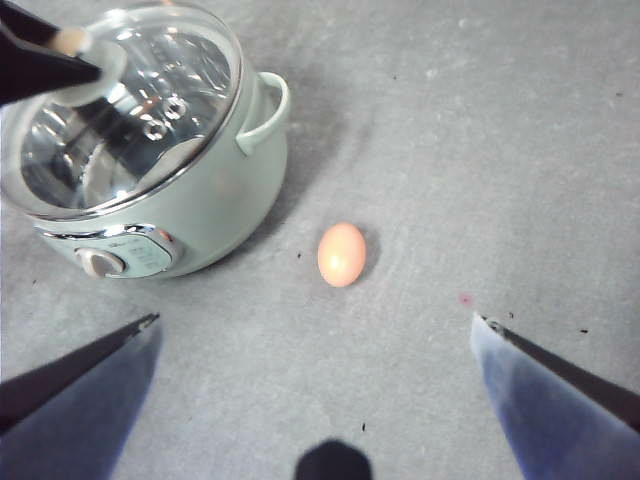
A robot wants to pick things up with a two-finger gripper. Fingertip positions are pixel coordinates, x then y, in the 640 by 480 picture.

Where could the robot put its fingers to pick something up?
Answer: [[312, 255], [378, 265]]

